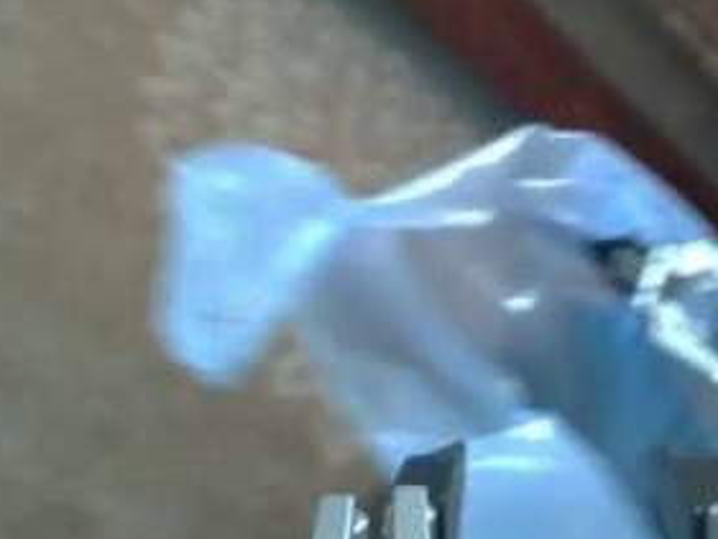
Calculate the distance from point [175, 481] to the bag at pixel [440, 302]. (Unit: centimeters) Roughly 28.3 centimeters
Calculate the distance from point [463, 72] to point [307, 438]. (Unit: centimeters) Roughly 50.1 centimeters
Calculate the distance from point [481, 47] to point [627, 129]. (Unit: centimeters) Roughly 18.3 centimeters
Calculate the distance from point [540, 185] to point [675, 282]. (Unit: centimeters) Roughly 7.2 centimeters
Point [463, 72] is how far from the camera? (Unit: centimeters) Roughly 102.6 centimeters
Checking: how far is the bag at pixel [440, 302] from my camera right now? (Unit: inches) Roughly 13.7 inches
